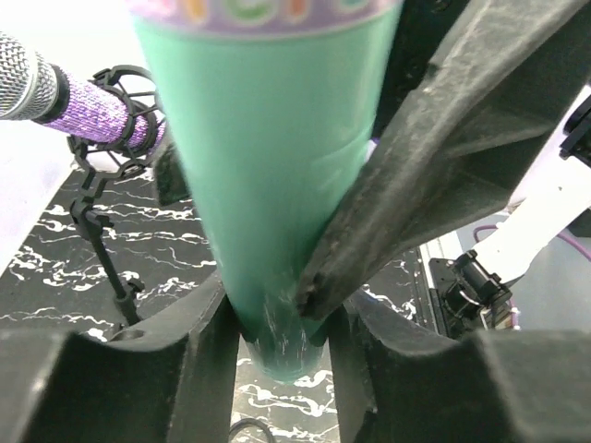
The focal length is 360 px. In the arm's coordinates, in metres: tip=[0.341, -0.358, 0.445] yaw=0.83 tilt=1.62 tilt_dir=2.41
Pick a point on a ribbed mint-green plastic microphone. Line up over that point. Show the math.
Ribbed mint-green plastic microphone: at (270, 83)
Going straight down, the gripper lands: below the picture
Error right in the picture: about -0.010 m
Error up in the picture: about -0.045 m (measured in the arm's xy plane; from this camera angle, the point appears above the landing spot)
Picture right, in the arm's axes = (cos(yaw), sin(yaw)) = (cos(0.83), sin(0.83)) = (0.675, 0.738)
Picture up, in the arm's axes = (-sin(yaw), cos(yaw)) = (-0.738, 0.675)
Move = error right * picture right + error up * picture up = -0.010 * (0.675, 0.738) + (-0.045) * (-0.738, 0.675) = (0.026, -0.038) m
Goal = tip + move = (0.341, -0.358) + (0.026, -0.038) = (0.367, -0.396) m
Length of the move = sqrt(0.026^2 + (-0.038)^2) = 0.046 m
Lined up before moving (within 0.02 m)? 0.046 >= 0.02, so no
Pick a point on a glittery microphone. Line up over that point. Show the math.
Glittery microphone: at (40, 92)
Going straight down, the gripper lands: below the picture
Error right in the picture: about -0.147 m
Error up in the picture: about 0.111 m
Picture right, in the arm's axes = (cos(yaw), sin(yaw)) = (cos(0.83), sin(0.83)) = (0.675, 0.738)
Picture up, in the arm's axes = (-sin(yaw), cos(yaw)) = (-0.738, 0.675)
Move = error right * picture right + error up * picture up = -0.147 * (0.675, 0.738) + 0.111 * (-0.738, 0.675) = (-0.181, -0.034) m
Goal = tip + move = (0.341, -0.358) + (-0.181, -0.034) = (0.160, -0.392) m
Length of the move = sqrt((-0.181)^2 + (-0.034)^2) = 0.184 m
Lined up before moving (within 0.02 m)? 0.184 >= 0.02, so no
